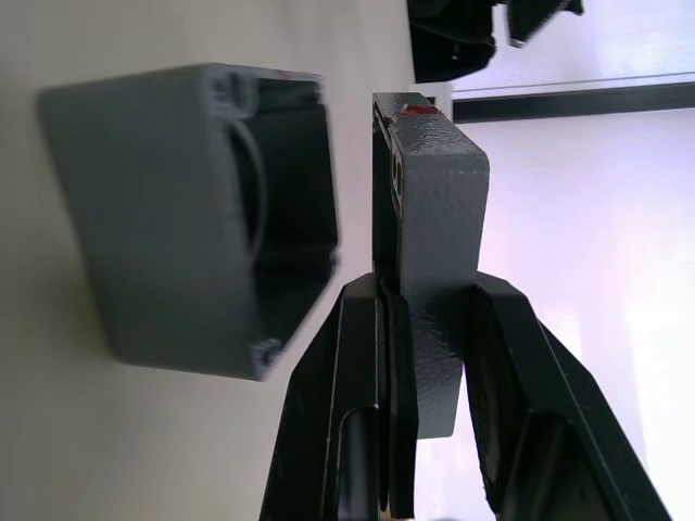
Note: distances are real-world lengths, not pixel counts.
Between the spot at (21,110) and the spot at (235,289), the distance is fifty-eight millimetres.
The range from the camera to the spot at (411,439) is sixty-one millimetres.
Seen from the camera, the spot at (439,131) lies at a depth of eighty-five millimetres.
Looking through the camera, the spot at (447,388) is about ninety-two millimetres away.
When the spot at (235,289) and the spot at (578,393) are compared by camera distance, the farther is the spot at (235,289).
The z-distance from the camera to the spot at (21,110) is eighty-nine millimetres.
